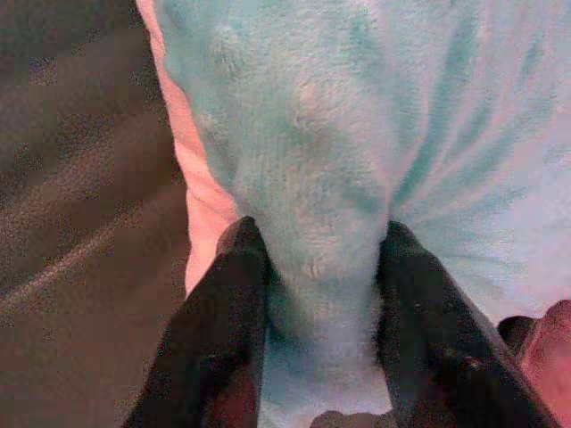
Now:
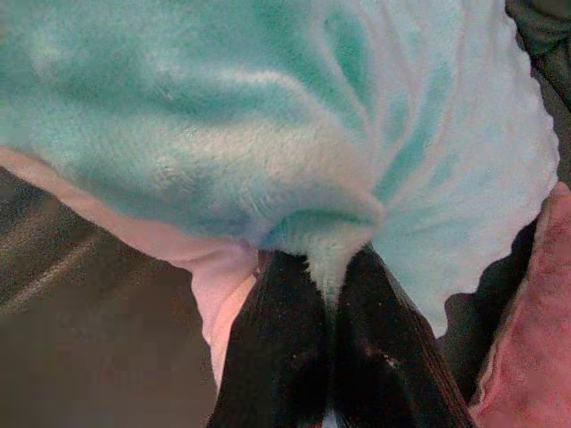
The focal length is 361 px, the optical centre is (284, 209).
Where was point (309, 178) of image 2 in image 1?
moved
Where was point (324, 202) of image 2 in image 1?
moved
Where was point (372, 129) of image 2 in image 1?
moved
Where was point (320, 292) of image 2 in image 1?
moved
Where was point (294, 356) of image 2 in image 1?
on the gripper
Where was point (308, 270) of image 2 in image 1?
moved
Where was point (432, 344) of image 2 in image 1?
on the gripper
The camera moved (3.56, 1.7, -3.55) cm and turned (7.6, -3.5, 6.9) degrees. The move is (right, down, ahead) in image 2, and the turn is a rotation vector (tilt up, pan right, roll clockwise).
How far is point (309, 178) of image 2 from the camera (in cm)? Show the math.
Same point in image 1: it moved, so can't triangulate
Depth by eye: about 6.2 cm
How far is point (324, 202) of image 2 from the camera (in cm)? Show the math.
Same point in image 1: it moved, so can't triangulate
Depth by eye: about 6.6 cm
